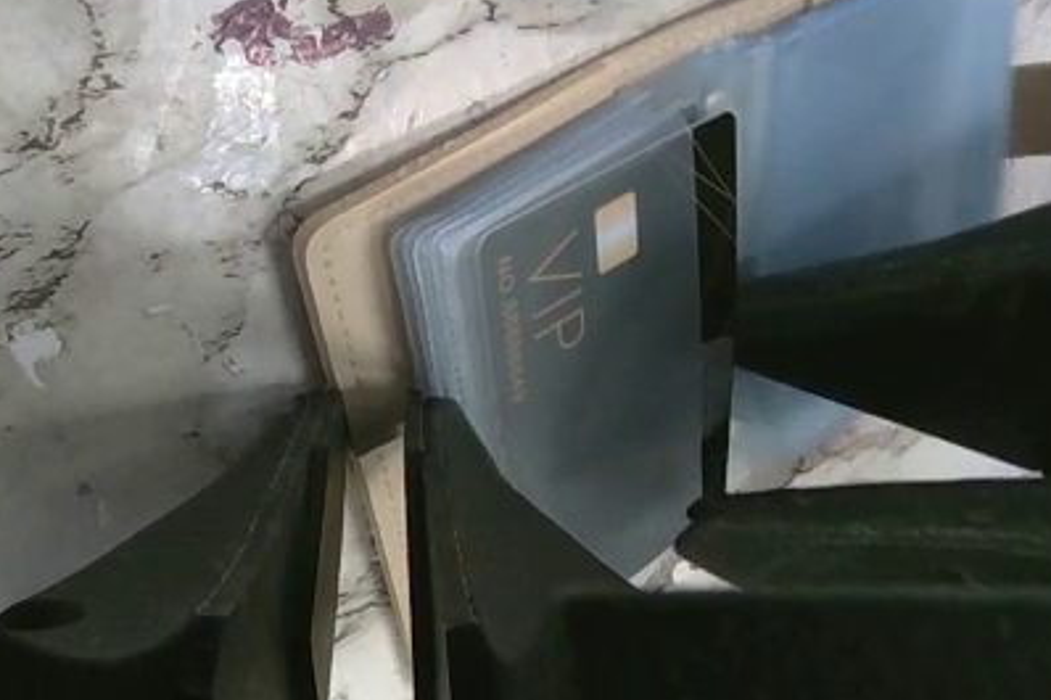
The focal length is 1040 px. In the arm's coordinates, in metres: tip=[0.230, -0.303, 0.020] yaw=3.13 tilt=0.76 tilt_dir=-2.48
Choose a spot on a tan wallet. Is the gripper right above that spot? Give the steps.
Tan wallet: pixel (339, 294)
Where the gripper would land: (365, 415)
Error right in the picture ≈ -0.004 m
Error up in the picture ≈ 0.020 m
Picture right, in the arm's axes = (cos(yaw), sin(yaw)) = (cos(3.13), sin(3.13)) = (-1.000, 0.012)
Picture up, in the arm's axes = (-sin(yaw), cos(yaw)) = (-0.012, -1.000)
Move = error right * picture right + error up * picture up = -0.004 * (-1.000, 0.012) + 0.020 * (-0.012, -1.000) = (0.004, -0.020) m
New position = tip + move = (0.230, -0.303) + (0.004, -0.020) = (0.234, -0.323) m
Distance to move = sqrt(0.004^2 + (-0.020)^2) = 0.02040 m
Lined up (within 0.02 m)? 0.02040 >= 0.02, so no
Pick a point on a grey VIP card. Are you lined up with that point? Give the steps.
Grey VIP card: pixel (584, 357)
Where the gripper would land: (365, 415)
Error right in the picture ≈ 0.036 m
Error up in the picture ≈ 0.001 m
Picture right, in the arm's axes = (cos(yaw), sin(yaw)) = (cos(3.13), sin(3.13)) = (-1.000, 0.012)
Picture up, in the arm's axes = (-sin(yaw), cos(yaw)) = (-0.012, -1.000)
Move = error right * picture right + error up * picture up = 0.036 * (-1.000, 0.012) + 0.001 * (-0.012, -1.000) = (-0.036, -0.001) m
New position = tip + move = (0.230, -0.303) + (-0.036, -0.001) = (0.194, -0.304) m
Distance to move = sqrt((-0.036)^2 + (-0.001)^2) = 0.036 m
Lined up (within 0.02 m)? 0.036 >= 0.02, so no
